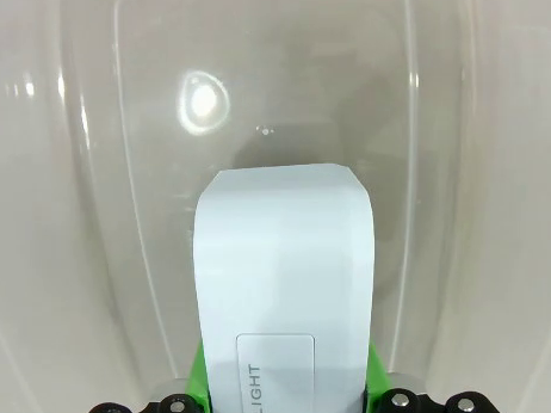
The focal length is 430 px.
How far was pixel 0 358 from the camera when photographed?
0.140m

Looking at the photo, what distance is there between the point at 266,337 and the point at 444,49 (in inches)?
4.90

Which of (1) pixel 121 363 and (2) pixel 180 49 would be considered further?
(1) pixel 121 363

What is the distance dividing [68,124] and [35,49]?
3.7 cm

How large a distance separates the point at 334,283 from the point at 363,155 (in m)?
0.079

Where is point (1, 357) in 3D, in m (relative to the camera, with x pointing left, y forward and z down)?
(0.110, 0.143, 0.059)

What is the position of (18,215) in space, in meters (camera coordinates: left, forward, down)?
(0.117, 0.175, 0.003)

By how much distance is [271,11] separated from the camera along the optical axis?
152 millimetres

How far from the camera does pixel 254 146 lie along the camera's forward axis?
173 mm

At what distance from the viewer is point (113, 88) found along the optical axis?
16.8cm

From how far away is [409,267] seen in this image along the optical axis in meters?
0.187

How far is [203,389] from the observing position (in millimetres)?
115

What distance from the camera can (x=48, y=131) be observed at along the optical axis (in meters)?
0.171

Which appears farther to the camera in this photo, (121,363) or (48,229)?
(121,363)

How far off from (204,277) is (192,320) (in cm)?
11.4

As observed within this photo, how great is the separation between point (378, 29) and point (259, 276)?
0.105 meters

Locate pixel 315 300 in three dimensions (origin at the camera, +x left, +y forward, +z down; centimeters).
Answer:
(-1.0, 10.6, 2.3)

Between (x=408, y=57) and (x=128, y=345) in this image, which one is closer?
(x=408, y=57)

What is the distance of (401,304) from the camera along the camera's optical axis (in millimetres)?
195

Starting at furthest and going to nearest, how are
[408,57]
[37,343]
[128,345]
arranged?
[128,345] → [37,343] → [408,57]

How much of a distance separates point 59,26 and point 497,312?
0.750 feet

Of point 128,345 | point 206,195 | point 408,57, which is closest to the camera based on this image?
point 206,195

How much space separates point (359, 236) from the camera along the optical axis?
0.104 m
